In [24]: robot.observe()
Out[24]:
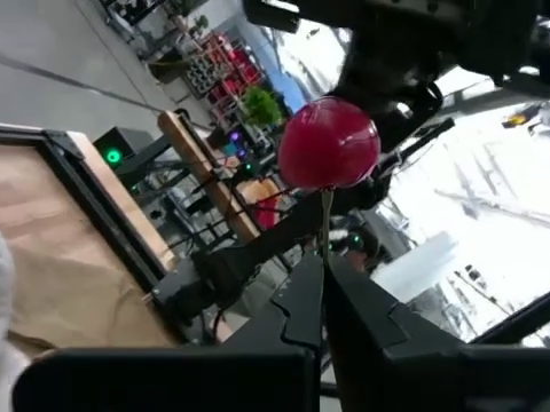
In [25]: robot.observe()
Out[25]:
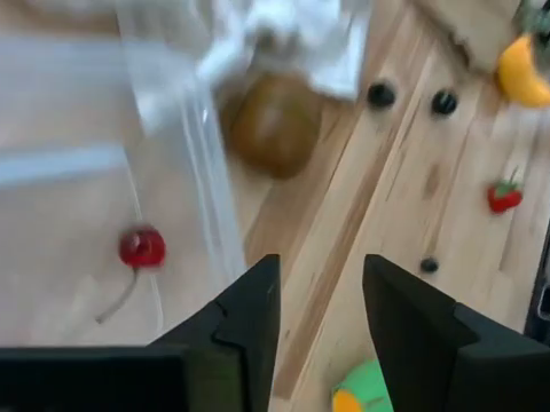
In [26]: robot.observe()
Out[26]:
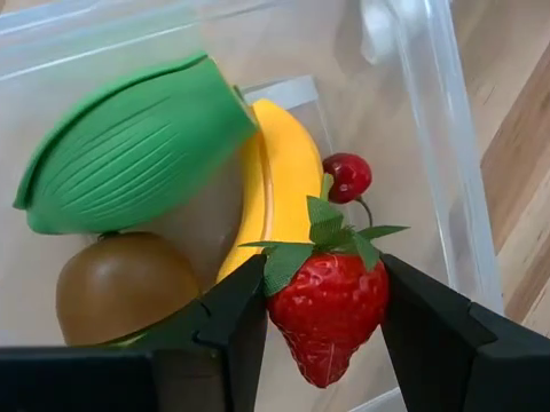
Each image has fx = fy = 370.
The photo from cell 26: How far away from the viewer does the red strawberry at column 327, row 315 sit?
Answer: 0.08 m
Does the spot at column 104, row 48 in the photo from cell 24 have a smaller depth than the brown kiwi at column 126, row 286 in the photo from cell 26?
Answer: no
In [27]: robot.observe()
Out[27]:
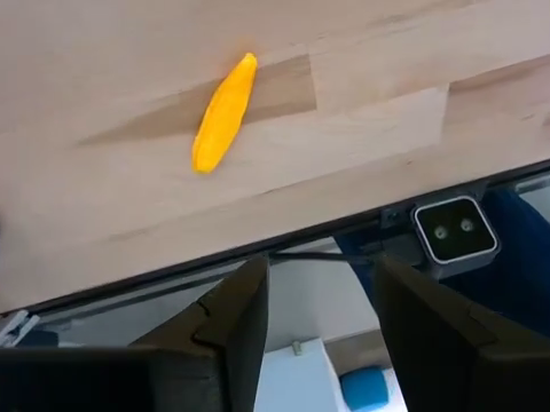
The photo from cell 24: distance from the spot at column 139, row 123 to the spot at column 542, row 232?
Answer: 4.54 m
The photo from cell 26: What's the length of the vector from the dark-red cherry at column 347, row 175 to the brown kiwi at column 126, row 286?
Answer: 0.10 m
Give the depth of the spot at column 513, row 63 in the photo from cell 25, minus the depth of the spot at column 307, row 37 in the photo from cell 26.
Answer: 0.22 m
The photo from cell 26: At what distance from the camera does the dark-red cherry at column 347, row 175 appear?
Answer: 0.17 m
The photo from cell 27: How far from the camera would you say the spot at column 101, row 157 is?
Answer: 0.19 m
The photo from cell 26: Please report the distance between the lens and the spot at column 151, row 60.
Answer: 0.16 m
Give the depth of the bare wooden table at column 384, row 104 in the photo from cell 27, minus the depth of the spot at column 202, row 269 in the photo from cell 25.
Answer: -0.04 m
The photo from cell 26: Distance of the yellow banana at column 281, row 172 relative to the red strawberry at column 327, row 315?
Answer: 0.07 m
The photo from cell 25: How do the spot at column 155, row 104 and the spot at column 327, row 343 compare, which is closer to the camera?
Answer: the spot at column 155, row 104
